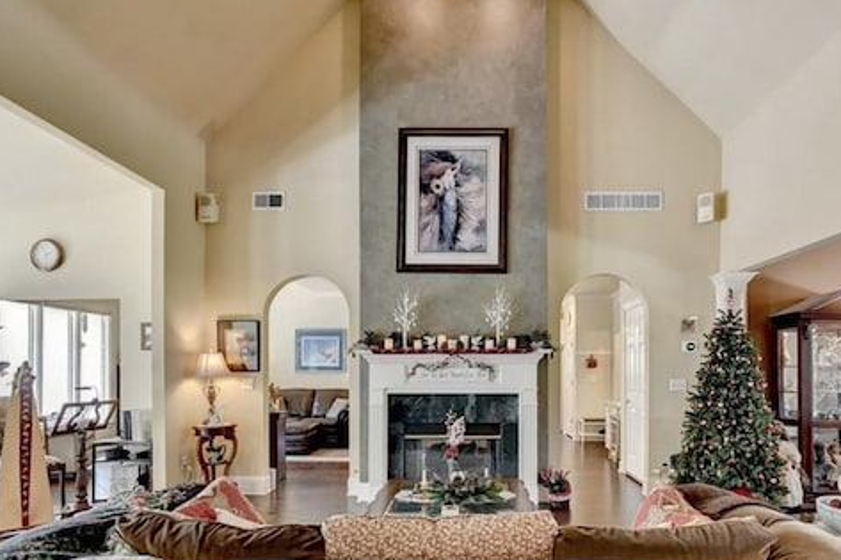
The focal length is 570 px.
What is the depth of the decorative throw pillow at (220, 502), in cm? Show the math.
Edge pixels: (178, 506), (265, 523)
Actual size ≈ 39.2 cm
Size in pixels = sqrt((265 - 178)^2 + (523 - 506)^2) = 89 px
Distance from the camera = focal length * actual size / size in pixels = 570 * 39.2 / 89 = 251.1 cm
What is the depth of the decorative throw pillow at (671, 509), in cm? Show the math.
Edge pixels: (631, 525), (711, 518)
Actual size ≈ 32.4 cm
Size in pixels = sqrt((711 - 631)^2 + (525 - 518)^2) = 80 px
Distance from the camera = focal length * actual size / size in pixels = 570 * 32.4 / 80 = 230.8 cm
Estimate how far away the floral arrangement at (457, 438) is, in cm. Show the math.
Edge pixels: (454, 411), (453, 460)
Actual size ≈ 37.0 cm
Size in pixels = sqrt((454 - 453)^2 + (460 - 411)^2) = 49 px
Distance from the camera = focal length * actual size / size in pixels = 570 * 37.0 / 49 = 430.4 cm
